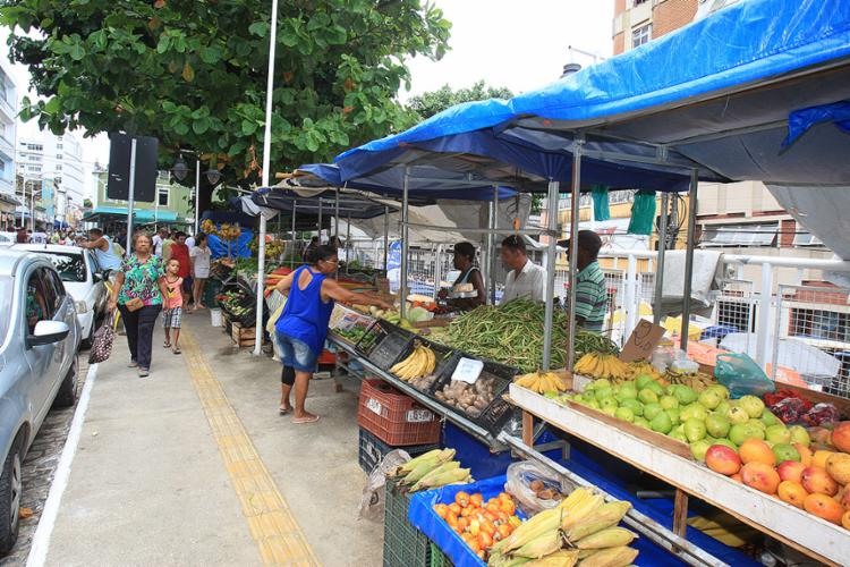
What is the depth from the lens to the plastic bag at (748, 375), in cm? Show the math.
Edges: (722, 353), (762, 397)
Actual size parallel to the image plane ≈ 37.4 cm
Size in pixels = √((762 - 722)² + (397 - 353)²) = 59 px
Focal length ≈ 540 px
Depth = focal length · actual size / size in pixels = 540 · 37.4 / 59 = 342.3 cm
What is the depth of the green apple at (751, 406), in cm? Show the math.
Edges: (739, 406), (764, 406)
Actual size parallel to the image plane ≈ 12.2 cm
Size in pixels = 764 - 739 = 25 px
Depth = focal length · actual size / size in pixels = 540 · 12.2 / 25 = 263.5 cm
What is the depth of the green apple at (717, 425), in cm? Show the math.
Edges: (705, 425), (731, 425)
Actual size parallel to the image plane ≈ 11.6 cm
Size in pixels = 731 - 705 = 26 px
Depth = focal length · actual size / size in pixels = 540 · 11.6 / 26 = 240.9 cm
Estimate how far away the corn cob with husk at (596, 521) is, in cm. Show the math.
Edges: (566, 538), (629, 503)
Actual size parallel to the image plane ≈ 31.2 cm
Size in pixels = √((629 - 566)² + (538 - 503)²) = 72 px
Depth = focal length · actual size / size in pixels = 540 · 31.2 / 72 = 234.0 cm
